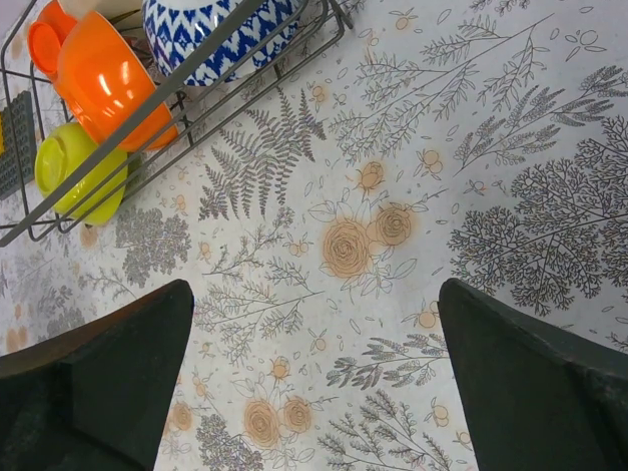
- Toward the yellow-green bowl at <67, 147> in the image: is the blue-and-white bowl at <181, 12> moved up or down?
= down
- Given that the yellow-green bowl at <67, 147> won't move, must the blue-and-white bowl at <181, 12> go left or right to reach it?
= left
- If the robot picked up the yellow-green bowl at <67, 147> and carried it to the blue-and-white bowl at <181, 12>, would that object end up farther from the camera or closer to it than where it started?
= closer
